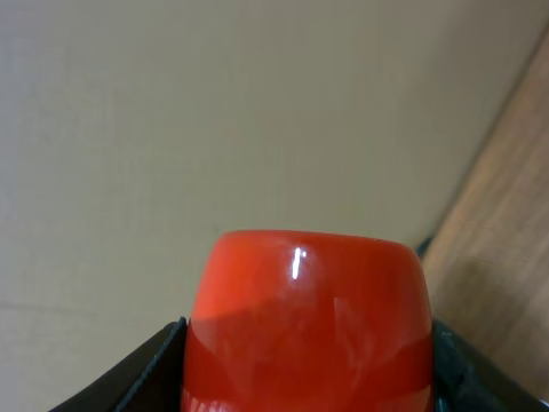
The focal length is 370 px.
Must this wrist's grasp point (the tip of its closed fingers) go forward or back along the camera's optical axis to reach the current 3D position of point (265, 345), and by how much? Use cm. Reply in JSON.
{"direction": "back", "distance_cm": 2.0}

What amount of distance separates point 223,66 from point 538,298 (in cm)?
26.3

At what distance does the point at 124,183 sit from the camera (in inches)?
8.82

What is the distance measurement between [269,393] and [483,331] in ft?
0.88

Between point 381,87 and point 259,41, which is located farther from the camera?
point 381,87

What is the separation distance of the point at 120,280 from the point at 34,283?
0.150 feet

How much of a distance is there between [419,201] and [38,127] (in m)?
0.27

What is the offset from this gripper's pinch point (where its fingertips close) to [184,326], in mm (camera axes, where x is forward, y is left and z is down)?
(1, 31, -4)

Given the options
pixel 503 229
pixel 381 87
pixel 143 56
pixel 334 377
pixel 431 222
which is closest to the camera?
pixel 334 377

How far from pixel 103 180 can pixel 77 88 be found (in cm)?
5.1

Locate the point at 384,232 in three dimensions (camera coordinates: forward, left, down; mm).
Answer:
(314, -96, 23)

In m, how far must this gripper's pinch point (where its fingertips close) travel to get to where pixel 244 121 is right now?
0.17

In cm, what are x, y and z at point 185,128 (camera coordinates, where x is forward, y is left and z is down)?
(22.3, 5.1, -4.6)

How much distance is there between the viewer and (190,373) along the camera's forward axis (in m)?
0.08

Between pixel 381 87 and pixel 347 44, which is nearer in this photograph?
pixel 347 44

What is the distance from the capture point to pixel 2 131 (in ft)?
0.63

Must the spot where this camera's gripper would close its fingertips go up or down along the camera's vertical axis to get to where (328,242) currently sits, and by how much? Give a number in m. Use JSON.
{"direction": "up", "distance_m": 0.027}

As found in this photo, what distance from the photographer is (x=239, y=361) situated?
7.5 cm

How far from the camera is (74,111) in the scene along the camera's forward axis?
0.658ft

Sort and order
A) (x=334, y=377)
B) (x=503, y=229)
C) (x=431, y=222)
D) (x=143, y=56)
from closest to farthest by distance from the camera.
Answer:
(x=334, y=377) < (x=143, y=56) < (x=503, y=229) < (x=431, y=222)

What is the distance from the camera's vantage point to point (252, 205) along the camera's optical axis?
0.852ft

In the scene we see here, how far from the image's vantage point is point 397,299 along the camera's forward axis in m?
0.08

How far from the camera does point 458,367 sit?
0.07m

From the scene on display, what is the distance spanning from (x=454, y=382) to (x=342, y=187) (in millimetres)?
213

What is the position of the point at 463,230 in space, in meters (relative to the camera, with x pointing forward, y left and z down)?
(0.314, -0.167, 0.022)

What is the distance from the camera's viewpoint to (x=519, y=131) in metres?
0.29

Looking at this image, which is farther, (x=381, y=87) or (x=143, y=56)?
(x=381, y=87)
